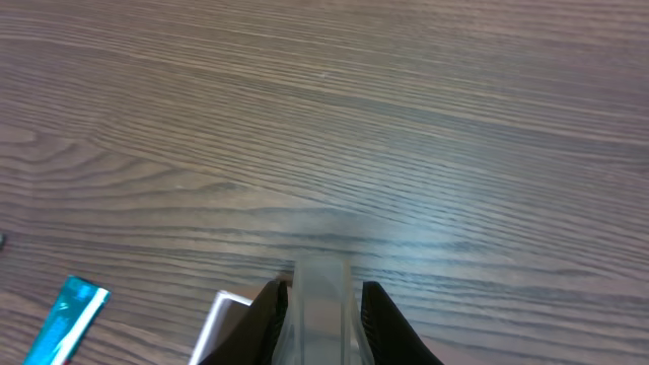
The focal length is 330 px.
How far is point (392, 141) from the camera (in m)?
0.25
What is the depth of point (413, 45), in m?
0.28
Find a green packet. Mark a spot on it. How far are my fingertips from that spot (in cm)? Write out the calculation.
Where the fingertips would meet: pixel (320, 302), depth ≈ 9.5 cm
Green packet: pixel (82, 298), depth ≈ 23.3 cm
Ahead = object depth - fingertip depth = 23.3 - 9.5 = 13.8 cm
Right of the fingertips ≈ -17.1 cm
Down from the fingertips ≈ 4.9 cm
Total distance = √(ahead² + right² + down²) = √(13.8² + (-17.1)² + 4.9²) = 22.5 cm
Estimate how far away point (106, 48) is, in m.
0.30
